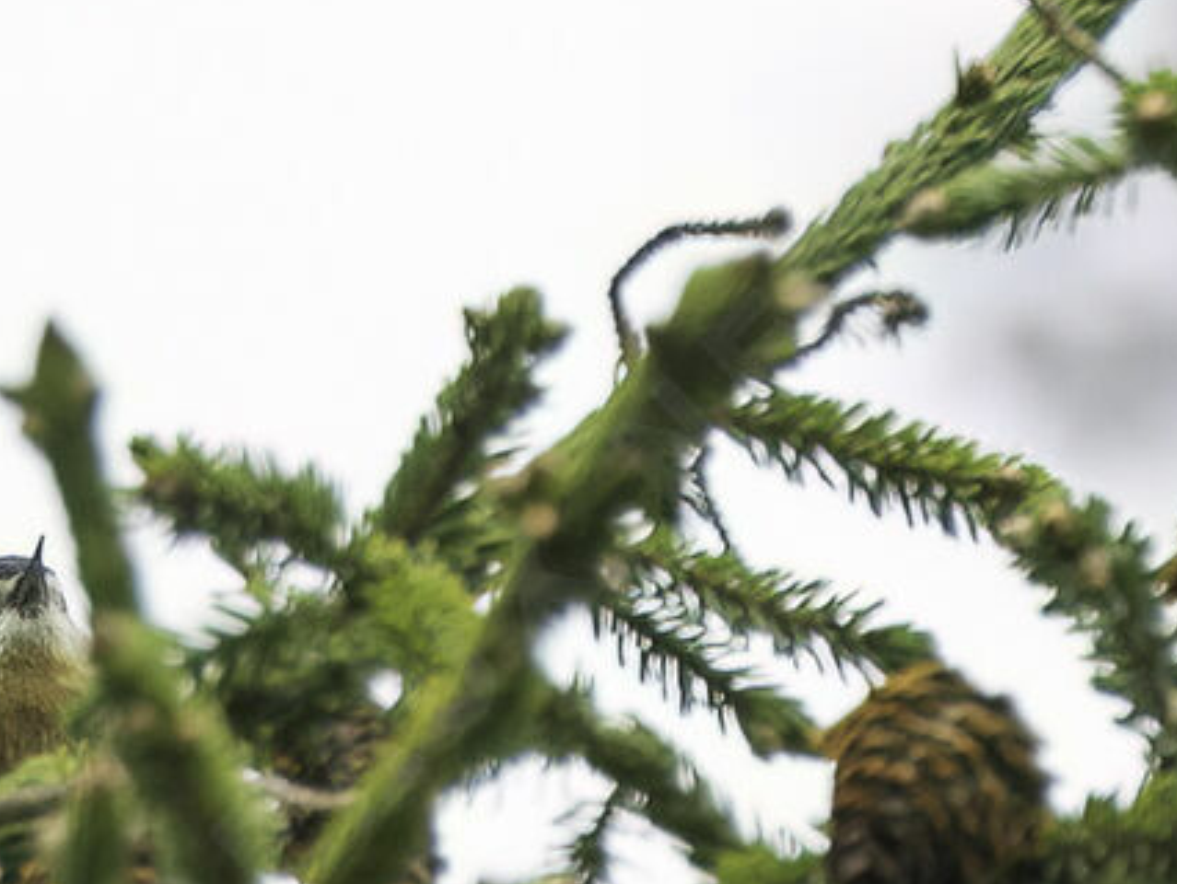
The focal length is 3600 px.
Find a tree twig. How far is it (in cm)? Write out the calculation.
Pixel: (667, 238)
Endpoints: (611, 313), (780, 208)
Span in pixels = √((780 - 611)² + (313 - 208)²) = 199 px
Real span ≈ 4.1 cm
Distance = focal length × real span / span in pixels = 3600 × 4.1 / 199 = 74.2 cm
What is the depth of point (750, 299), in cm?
47.7
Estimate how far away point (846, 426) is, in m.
0.738
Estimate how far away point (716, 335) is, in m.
0.480
